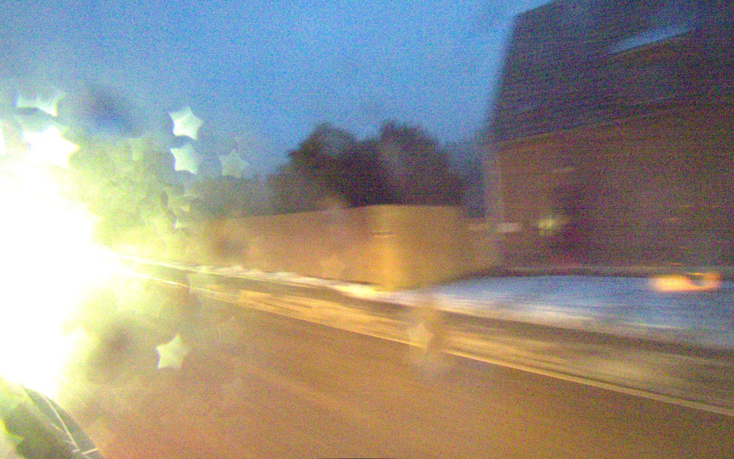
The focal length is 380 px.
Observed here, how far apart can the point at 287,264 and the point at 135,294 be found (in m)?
4.03

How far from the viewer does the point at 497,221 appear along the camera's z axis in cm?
1212

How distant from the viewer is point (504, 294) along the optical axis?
318 inches

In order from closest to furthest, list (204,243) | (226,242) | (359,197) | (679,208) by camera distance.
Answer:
1. (679,208)
2. (226,242)
3. (204,243)
4. (359,197)

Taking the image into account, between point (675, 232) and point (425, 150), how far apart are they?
12.6 m

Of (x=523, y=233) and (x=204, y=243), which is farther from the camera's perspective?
(x=204, y=243)

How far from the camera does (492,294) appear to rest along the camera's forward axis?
802cm

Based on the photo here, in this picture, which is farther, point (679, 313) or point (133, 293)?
point (133, 293)

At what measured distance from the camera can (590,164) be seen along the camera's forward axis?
1057 cm

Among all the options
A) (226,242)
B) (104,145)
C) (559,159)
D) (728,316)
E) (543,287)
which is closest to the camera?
(728,316)

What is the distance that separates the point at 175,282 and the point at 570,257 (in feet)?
38.4

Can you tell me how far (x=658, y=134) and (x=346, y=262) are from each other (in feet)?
27.8

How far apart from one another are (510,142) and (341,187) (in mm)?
6927

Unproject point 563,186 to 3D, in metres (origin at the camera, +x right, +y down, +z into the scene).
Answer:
(5.82, -1.18, 11.00)

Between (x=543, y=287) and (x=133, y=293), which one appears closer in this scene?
(x=543, y=287)

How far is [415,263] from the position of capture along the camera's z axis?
9.37 metres

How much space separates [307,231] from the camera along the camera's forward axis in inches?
407

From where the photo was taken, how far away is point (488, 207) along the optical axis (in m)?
12.0

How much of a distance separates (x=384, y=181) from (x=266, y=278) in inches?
390

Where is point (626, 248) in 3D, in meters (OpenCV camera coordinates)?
(7.01, 0.51, 10.11)

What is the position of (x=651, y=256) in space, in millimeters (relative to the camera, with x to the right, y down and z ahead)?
(7450, 707, 9799)

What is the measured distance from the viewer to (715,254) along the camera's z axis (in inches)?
357

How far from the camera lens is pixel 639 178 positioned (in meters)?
9.92
